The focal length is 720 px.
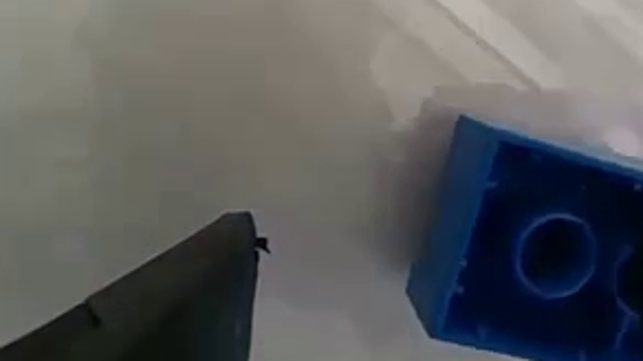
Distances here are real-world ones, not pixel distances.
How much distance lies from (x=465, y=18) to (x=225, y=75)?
40mm

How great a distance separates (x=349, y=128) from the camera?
118mm

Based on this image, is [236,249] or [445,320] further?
[445,320]

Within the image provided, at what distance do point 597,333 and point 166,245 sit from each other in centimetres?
7.4

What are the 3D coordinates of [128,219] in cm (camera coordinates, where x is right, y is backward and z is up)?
(-3.1, -11.9, -0.6)

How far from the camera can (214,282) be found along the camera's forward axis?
3.39 inches

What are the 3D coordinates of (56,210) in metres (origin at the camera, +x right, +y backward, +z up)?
(-0.042, -0.117, -0.005)

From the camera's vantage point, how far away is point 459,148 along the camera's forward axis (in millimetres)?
117

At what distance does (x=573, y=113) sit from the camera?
120 millimetres

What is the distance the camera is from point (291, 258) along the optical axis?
0.122 meters

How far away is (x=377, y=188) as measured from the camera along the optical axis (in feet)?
0.395

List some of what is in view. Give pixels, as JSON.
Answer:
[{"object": "blue studded plastic brick", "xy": [622, 252]}]

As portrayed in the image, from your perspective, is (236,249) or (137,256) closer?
(236,249)

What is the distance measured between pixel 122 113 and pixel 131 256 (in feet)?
0.077

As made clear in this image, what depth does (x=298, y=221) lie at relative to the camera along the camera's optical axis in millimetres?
121

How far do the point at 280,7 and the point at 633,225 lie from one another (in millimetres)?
69

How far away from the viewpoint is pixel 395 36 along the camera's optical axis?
0.377ft
